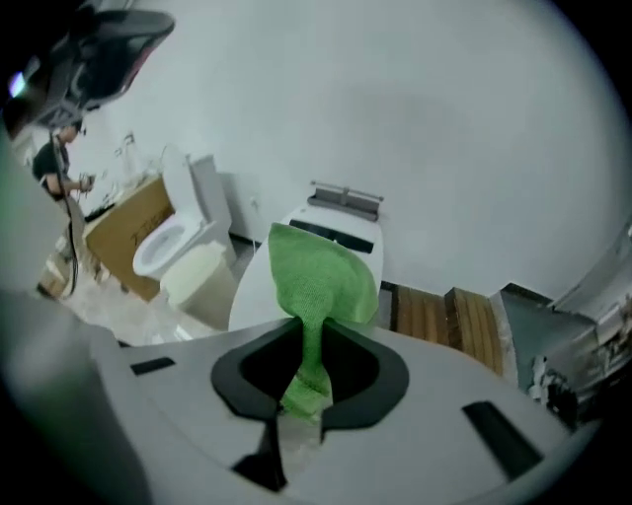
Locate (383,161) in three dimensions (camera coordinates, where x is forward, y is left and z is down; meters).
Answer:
(0.470, -0.247, -0.318)

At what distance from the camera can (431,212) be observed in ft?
1.68

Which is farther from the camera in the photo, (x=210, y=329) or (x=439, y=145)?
(x=210, y=329)

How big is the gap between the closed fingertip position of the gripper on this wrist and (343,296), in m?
0.03

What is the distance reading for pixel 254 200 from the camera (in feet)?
2.66

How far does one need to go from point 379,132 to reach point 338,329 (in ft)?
1.93

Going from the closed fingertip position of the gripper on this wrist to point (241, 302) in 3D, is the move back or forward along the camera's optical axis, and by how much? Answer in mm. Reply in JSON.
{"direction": "forward", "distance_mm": 268}

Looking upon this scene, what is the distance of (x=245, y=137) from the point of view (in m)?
0.57

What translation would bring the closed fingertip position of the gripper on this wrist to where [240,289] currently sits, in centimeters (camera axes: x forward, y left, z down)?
(29.2, 21.2, 6.7)

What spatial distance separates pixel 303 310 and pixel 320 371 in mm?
54

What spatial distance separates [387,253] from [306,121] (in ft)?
2.31

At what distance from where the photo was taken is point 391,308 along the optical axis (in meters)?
0.82

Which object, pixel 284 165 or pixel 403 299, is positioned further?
pixel 403 299

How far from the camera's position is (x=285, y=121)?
1.579ft

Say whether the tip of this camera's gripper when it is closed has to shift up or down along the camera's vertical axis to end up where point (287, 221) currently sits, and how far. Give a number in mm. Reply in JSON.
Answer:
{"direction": "up", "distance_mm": 154}

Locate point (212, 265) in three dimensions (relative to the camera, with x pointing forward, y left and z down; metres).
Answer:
(0.520, 0.407, 0.069)

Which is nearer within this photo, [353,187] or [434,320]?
[353,187]

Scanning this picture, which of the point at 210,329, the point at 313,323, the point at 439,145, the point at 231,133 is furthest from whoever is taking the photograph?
the point at 210,329

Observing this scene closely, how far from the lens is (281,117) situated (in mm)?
474

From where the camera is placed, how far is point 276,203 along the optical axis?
0.78 meters

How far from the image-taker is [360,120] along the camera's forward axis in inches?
15.88

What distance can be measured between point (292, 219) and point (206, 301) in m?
0.47

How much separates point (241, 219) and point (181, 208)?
397mm

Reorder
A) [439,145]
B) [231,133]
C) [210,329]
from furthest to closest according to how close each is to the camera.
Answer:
[210,329]
[231,133]
[439,145]

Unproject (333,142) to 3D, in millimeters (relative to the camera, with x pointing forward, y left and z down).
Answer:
(488, -66, -398)

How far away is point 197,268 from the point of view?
0.50m

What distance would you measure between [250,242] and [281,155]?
2.389 ft
